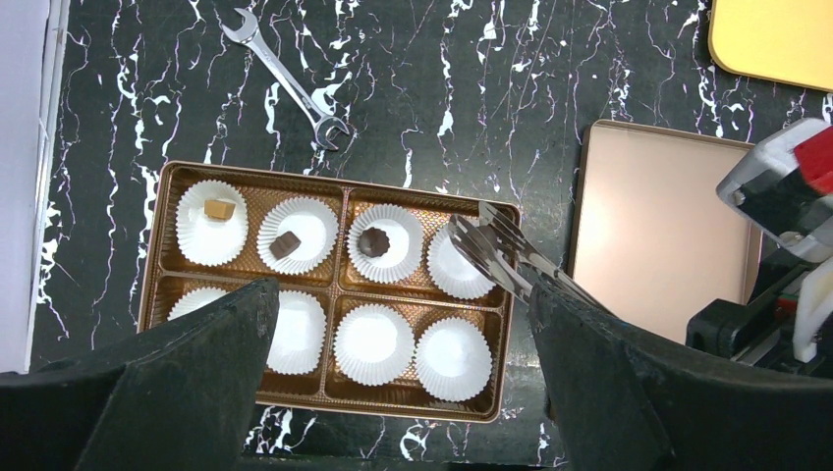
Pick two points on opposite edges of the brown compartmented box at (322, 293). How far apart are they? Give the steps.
Physical size ≈ 32.3 cm
Edges: (145, 272), (510, 317)
Size in the image = √((510 − 145)² + (317 − 272)²) = 368 px
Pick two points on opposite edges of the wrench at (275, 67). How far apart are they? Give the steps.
Physical size ≈ 13.9 cm
Edges: (241, 26), (330, 132)
Size in the image = √((330 − 241)² + (132 − 26)²) = 138 px
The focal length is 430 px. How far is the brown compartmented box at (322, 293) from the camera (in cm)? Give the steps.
Depth = focal length × physical size ÷ size in the image = 430 × 32.3 ÷ 368 = 37.7 cm
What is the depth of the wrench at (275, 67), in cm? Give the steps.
Depth = focal length × physical size ÷ size in the image = 430 × 13.9 ÷ 138 = 43.3 cm
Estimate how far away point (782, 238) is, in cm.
14.2
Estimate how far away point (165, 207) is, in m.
0.370
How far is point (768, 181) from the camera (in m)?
0.136
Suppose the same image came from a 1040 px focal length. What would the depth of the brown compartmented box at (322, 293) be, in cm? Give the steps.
Depth = focal length × physical size ÷ size in the image = 1040 × 32.3 ÷ 368 = 91.3 cm
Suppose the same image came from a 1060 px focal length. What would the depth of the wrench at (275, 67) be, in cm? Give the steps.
Depth = focal length × physical size ÷ size in the image = 1060 × 13.9 ÷ 138 = 106.8 cm
